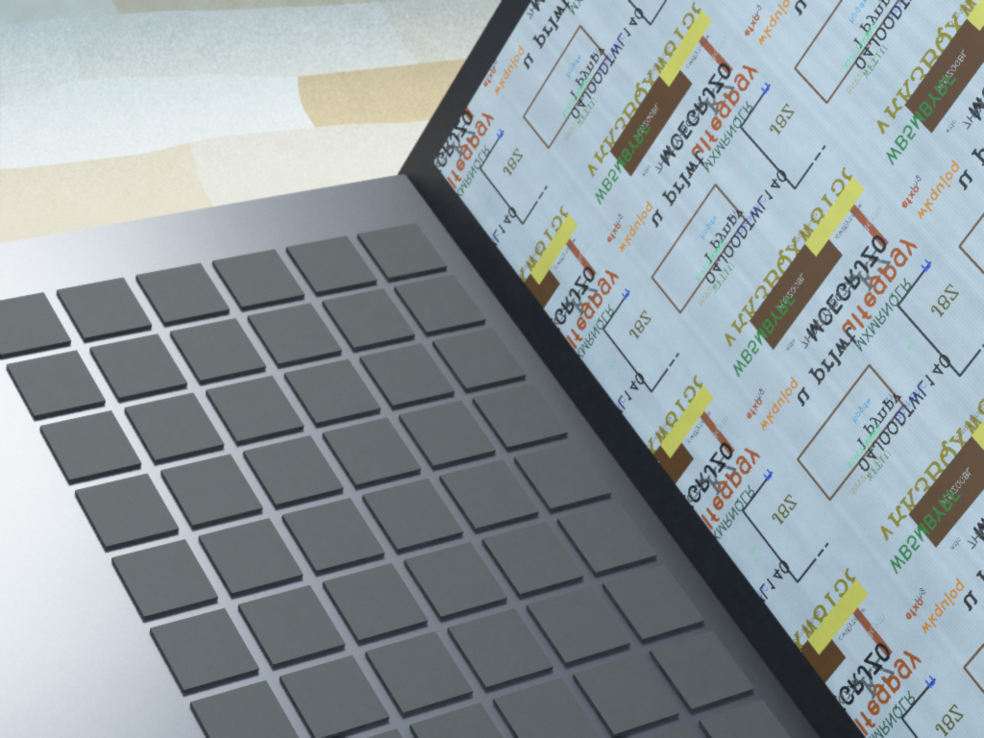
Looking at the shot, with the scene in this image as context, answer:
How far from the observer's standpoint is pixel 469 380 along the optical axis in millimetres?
524

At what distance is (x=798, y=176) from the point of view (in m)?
0.48

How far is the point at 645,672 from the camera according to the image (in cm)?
47.3

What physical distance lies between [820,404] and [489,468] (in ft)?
0.25

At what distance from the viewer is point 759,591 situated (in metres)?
0.48

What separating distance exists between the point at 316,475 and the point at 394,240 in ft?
0.27

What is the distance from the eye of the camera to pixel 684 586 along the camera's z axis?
0.49 metres

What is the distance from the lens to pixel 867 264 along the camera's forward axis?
0.47m

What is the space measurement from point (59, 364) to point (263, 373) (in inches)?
1.76

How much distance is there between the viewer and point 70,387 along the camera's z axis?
0.49 meters

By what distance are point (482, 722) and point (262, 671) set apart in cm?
4.4

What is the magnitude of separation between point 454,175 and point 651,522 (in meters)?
0.11

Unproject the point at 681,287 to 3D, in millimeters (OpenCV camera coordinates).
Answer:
(41, -18, 505)

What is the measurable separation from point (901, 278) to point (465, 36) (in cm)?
21.6

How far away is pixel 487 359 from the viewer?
1.740ft

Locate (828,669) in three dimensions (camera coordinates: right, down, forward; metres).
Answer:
(0.068, 0.061, 0.471)

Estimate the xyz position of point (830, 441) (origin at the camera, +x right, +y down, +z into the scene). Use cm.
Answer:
(6.9, 1.5, 47.3)

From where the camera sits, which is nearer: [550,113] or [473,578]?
[473,578]

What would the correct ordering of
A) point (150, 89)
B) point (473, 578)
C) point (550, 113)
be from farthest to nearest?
point (150, 89)
point (550, 113)
point (473, 578)

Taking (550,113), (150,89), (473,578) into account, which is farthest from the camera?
(150,89)

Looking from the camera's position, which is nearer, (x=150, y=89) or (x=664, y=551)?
(x=664, y=551)

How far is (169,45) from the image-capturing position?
2.002 feet
